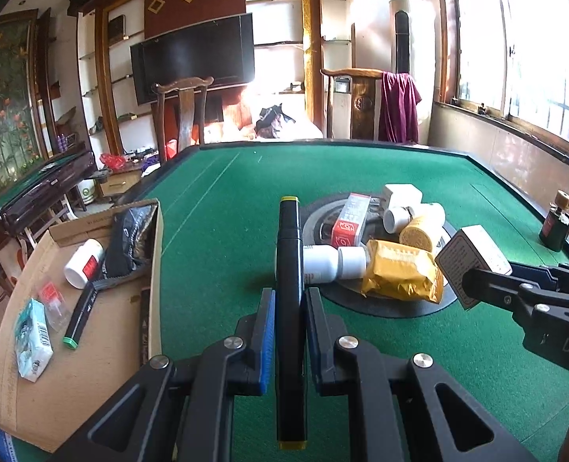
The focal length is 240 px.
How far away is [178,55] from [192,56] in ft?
0.505

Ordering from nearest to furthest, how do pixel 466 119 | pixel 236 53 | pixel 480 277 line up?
1. pixel 480 277
2. pixel 466 119
3. pixel 236 53

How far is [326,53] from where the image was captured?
1651mm

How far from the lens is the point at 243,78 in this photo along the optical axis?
1.788 m

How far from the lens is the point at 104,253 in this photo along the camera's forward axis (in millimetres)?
232

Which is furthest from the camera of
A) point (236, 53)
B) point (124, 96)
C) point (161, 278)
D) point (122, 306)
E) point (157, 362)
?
point (124, 96)

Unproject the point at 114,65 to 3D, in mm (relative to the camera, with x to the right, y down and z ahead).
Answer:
(-1872, -1804, 1681)

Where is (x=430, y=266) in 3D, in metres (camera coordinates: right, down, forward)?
(0.132, 0.032, 0.191)

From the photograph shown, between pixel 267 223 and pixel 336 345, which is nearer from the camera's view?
pixel 336 345

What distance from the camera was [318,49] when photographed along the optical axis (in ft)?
5.372

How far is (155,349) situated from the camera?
0.476ft

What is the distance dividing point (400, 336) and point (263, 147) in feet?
1.823

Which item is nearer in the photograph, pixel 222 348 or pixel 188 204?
pixel 222 348

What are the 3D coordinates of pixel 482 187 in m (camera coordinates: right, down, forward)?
(0.431, -0.097, 0.396)

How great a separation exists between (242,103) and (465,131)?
191.0cm

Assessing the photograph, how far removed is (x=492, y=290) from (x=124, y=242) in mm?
311

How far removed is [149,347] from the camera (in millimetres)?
131

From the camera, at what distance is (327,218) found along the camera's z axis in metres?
0.310

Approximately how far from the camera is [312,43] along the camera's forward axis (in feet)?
5.282

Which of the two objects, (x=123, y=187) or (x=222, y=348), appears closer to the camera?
(x=222, y=348)

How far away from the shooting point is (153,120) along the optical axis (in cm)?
212.9

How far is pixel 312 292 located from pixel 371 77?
1303 mm

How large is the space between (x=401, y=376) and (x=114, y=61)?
3.112 meters
